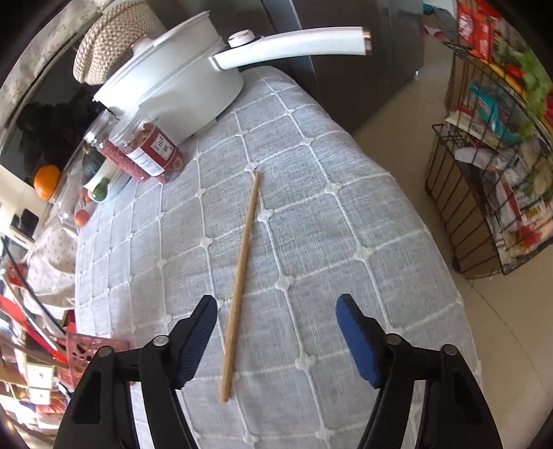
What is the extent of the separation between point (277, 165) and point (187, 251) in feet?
0.465

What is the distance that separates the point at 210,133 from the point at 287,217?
0.203 m

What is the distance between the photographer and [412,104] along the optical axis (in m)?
0.551

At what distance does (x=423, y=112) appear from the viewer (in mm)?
531

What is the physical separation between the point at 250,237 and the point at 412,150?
1.915 feet

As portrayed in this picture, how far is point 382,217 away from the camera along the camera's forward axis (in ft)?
0.559

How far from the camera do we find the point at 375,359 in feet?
0.209

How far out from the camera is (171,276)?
0.225 m

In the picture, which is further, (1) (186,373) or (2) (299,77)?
(2) (299,77)

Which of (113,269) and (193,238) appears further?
(113,269)

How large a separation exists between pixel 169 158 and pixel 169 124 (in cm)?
5.7

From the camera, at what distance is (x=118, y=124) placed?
19.1 centimetres

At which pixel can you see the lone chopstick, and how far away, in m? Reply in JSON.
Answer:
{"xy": [242, 273], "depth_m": 0.195}

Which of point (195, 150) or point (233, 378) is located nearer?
point (233, 378)

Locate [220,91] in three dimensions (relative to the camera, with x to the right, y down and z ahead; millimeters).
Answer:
(-88, -232, 256)

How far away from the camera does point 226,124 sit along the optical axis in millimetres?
284

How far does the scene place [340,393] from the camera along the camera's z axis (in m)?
0.132

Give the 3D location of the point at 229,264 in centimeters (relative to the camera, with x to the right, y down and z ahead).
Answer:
(-4.8, 2.1, 20.5)
